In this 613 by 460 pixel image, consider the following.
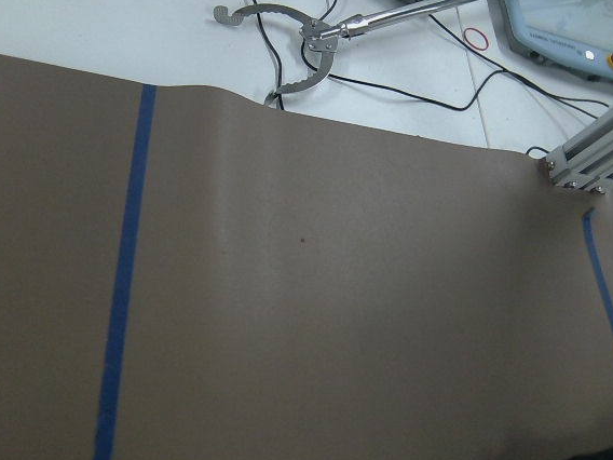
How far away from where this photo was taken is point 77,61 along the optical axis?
1.623 feet

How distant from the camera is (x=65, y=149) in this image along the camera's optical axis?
1.111ft

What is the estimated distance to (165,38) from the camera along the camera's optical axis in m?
0.542

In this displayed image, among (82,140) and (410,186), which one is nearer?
(82,140)

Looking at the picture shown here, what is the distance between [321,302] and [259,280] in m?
0.046

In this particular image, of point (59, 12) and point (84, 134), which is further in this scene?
point (59, 12)

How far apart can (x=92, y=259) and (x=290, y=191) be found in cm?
14.9

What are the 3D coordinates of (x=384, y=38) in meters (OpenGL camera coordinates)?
(0.103, 0.252, -0.660)

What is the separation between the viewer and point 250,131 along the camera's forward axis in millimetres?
394

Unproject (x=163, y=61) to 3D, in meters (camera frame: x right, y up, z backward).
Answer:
(-0.152, 0.179, -0.529)

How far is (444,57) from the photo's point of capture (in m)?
0.682

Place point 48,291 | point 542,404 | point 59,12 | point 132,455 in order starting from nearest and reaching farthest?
point 132,455, point 48,291, point 542,404, point 59,12

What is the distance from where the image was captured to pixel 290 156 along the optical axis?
39.7 centimetres

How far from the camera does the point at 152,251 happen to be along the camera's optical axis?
32.8 cm

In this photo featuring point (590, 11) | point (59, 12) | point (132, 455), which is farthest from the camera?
point (590, 11)

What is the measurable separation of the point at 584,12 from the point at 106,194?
31.71 inches

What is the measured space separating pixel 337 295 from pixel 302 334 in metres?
0.040

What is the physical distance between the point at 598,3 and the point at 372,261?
73.5 cm

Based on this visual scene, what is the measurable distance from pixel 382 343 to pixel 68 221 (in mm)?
224

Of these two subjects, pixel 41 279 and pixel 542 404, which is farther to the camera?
pixel 542 404

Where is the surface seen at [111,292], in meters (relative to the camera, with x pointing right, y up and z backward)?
(-0.120, -0.038, -0.309)

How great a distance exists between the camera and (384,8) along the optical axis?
683 millimetres

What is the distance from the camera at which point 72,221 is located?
0.319m
